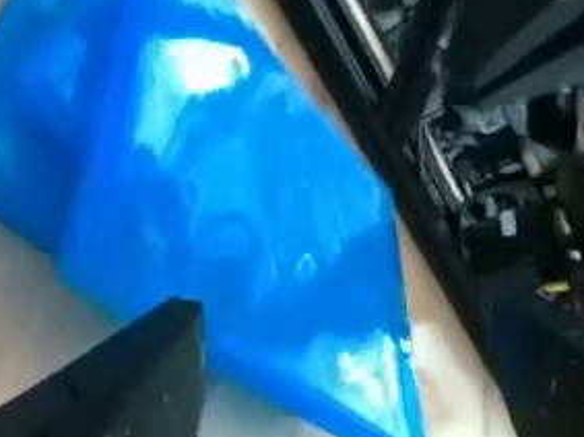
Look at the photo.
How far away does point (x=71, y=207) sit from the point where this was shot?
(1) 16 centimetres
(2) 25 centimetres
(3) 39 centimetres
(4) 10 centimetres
1
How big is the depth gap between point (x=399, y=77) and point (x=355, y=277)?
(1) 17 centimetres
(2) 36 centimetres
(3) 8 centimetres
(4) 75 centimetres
1
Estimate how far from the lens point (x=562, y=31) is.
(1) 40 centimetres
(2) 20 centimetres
2
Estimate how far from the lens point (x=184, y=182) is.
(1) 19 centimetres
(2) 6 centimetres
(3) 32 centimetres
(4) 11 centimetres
1
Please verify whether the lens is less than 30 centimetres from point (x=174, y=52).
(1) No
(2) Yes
2
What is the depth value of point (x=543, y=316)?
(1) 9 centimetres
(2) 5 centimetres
1
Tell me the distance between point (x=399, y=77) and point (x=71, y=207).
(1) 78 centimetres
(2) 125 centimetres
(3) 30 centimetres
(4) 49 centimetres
3
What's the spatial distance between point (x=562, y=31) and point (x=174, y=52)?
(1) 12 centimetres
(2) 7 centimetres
1
